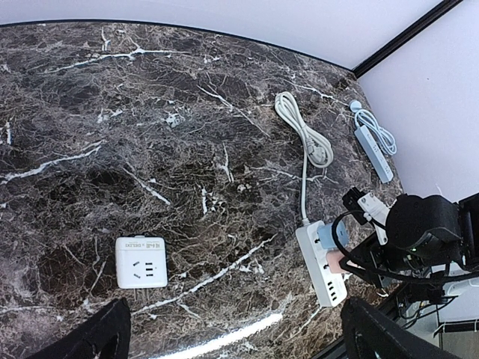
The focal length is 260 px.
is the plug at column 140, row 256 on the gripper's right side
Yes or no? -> No.
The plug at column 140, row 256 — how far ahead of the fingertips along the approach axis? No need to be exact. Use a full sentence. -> Moving straight along its axis, the tool tip reaches the level of the plug at column 140, row 256 after 0.14 m.
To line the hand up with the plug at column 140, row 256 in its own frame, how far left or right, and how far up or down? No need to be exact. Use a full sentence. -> The sideways and vertical offset from the gripper's axis to the plug at column 140, row 256 is 0.11 m left and 0.10 m down.
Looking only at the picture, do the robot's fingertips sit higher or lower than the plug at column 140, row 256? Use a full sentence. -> The robot's fingertips are lower in the picture.
